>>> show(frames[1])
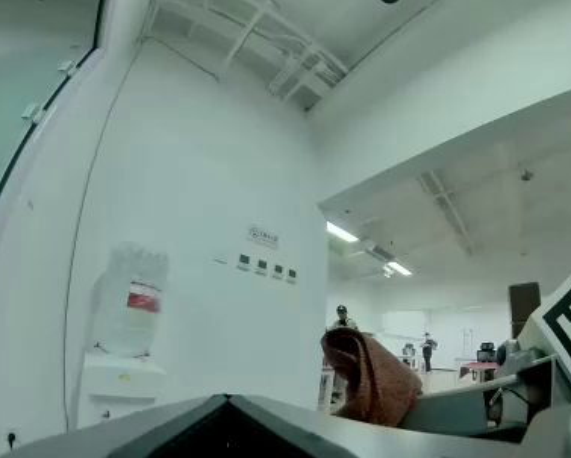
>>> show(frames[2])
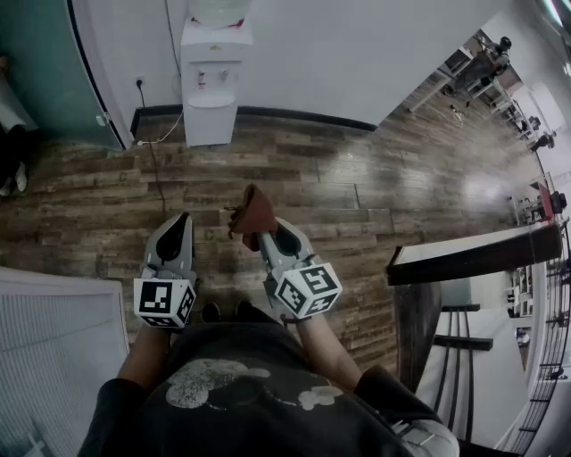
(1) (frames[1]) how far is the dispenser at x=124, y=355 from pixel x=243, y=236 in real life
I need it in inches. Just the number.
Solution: 36.9
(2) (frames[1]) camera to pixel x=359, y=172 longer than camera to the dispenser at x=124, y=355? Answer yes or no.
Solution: yes
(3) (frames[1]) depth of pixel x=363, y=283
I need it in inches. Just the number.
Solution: 224.2
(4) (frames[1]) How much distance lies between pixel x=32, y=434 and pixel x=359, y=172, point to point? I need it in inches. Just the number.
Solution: 98.1
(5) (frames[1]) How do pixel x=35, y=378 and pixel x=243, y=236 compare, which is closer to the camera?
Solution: pixel x=35, y=378
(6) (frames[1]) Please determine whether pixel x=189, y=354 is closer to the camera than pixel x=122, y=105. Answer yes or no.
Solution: yes
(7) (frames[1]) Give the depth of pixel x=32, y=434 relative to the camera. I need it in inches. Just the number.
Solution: 12.4
